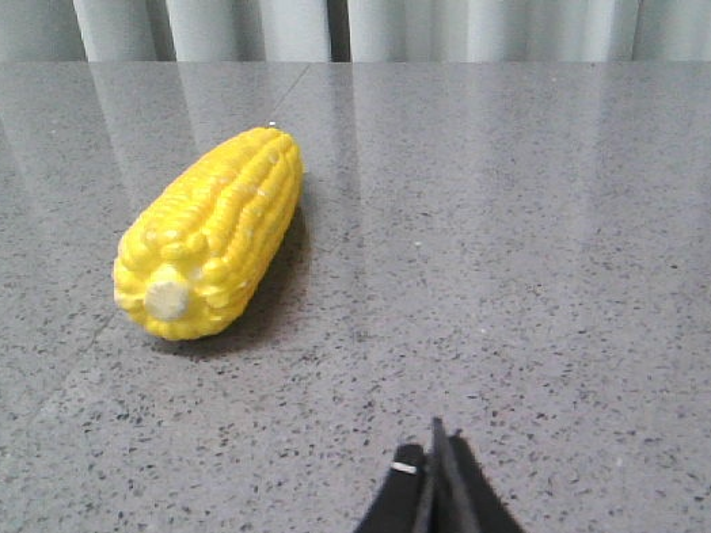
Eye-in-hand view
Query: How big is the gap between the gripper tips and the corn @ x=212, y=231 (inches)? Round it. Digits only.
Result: 6
